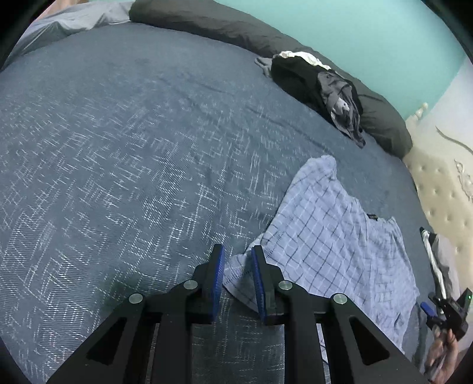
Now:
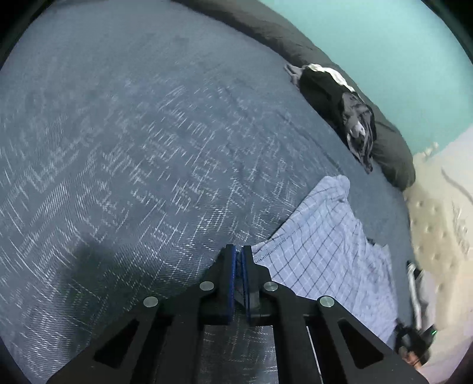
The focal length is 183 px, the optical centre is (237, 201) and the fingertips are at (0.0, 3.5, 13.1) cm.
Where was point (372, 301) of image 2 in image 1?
[386, 279]
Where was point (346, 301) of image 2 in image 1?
[358, 284]
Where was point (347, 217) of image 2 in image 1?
[341, 197]
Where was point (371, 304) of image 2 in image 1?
[385, 281]
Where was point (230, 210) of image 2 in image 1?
[200, 216]
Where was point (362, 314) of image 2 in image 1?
[377, 294]
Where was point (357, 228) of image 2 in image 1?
[354, 206]
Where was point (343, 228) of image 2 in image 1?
[337, 210]
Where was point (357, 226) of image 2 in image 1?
[353, 204]
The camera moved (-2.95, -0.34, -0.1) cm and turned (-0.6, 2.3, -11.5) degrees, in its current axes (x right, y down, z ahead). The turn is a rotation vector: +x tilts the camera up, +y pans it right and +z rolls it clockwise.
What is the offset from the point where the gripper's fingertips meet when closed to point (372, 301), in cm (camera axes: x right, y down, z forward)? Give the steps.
Match in image 1: (386, 279)
Lens distortion: too large to triangulate
Estimated depth ~ 19.6 cm
Right of the camera ~ 21.3 cm
Down from the camera ~ 15.9 cm
Offset = (right, down, depth) - fingertips = (21.3, 15.9, 19.6) - (0.0, 3.5, 13.1) = (21.3, 12.4, 6.5) cm
Is that point where the fingertips would close? no
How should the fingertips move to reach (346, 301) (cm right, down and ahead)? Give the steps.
Match in image 1: (358, 284)
Lens distortion: too large to triangulate
Estimated depth ~ 16.9 cm
Right of the camera ~ 13.4 cm
Down from the camera ~ 12.2 cm
Offset = (right, down, depth) - fingertips = (13.4, 12.2, 16.9) - (0.0, 3.5, 13.1) = (13.4, 8.7, 3.8) cm
Is that point where the fingertips would close? no
